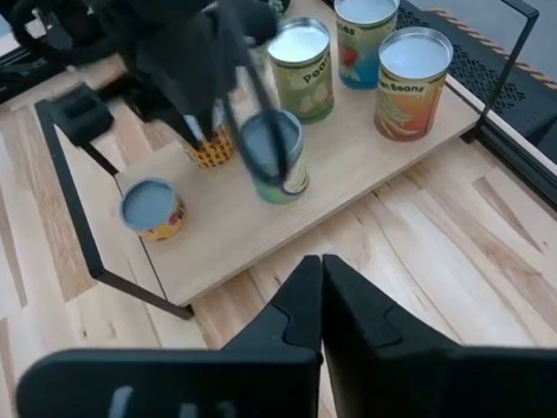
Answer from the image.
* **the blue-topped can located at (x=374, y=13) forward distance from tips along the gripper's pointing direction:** 34.9 centimetres
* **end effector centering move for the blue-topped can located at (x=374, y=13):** Right 8.4 centimetres, up 10.5 centimetres
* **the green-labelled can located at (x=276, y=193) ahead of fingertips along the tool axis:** 29.4 centimetres
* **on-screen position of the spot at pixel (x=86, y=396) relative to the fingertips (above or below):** Below
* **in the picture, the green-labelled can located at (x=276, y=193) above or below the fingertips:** Above
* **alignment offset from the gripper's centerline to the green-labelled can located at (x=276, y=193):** Left 1.8 centimetres, down 7.4 centimetres
